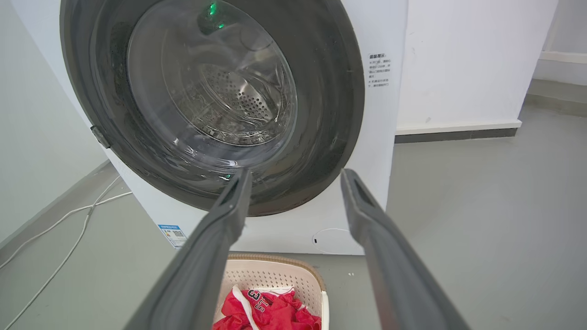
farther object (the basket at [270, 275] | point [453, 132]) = Point [453, 132]
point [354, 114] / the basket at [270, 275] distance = 16 in
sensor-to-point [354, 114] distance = 13 in
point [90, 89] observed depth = 15 in
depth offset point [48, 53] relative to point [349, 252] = -9 in
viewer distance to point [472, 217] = 26 in
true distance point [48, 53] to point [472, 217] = 43 in
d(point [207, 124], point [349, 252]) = 19 in
